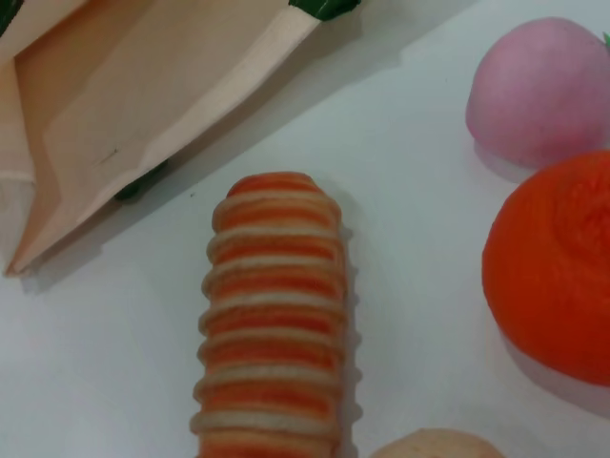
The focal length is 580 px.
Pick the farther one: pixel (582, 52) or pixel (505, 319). pixel (582, 52)
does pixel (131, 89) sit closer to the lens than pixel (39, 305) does no
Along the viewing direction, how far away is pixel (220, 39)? 14.4 inches
